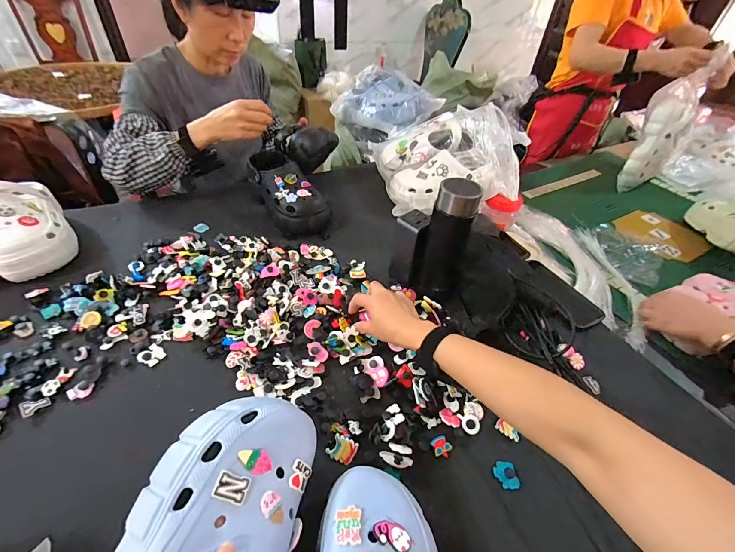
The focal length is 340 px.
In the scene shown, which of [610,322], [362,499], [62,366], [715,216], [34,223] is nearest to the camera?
[362,499]

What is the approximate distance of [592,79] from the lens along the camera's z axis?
1.167 metres

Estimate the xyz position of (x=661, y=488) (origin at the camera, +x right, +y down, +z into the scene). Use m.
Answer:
(0.196, 0.141, 0.224)

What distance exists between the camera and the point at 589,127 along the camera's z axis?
4.281 feet

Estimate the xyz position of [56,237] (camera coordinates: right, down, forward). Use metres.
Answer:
(-0.515, -0.064, 0.557)

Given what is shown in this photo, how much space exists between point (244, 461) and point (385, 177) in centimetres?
73.4

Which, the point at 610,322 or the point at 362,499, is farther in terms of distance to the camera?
the point at 610,322

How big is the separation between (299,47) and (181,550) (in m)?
2.697

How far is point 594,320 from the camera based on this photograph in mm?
563

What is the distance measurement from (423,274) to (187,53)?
77.5 cm

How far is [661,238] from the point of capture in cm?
97.2

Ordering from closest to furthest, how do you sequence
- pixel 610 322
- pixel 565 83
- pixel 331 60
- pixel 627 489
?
pixel 627 489
pixel 610 322
pixel 565 83
pixel 331 60

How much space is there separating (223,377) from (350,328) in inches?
7.29

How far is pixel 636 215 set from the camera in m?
1.022

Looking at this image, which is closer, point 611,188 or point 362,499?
point 362,499

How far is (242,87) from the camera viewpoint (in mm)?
914

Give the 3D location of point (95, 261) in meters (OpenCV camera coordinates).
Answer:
(-0.473, -0.026, 0.584)

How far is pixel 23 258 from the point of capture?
20.40 inches

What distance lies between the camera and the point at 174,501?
0.259 m

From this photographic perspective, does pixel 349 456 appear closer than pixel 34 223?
Yes

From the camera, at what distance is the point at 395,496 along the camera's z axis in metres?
0.305

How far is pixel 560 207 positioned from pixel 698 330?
598mm

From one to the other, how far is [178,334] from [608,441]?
0.518 m
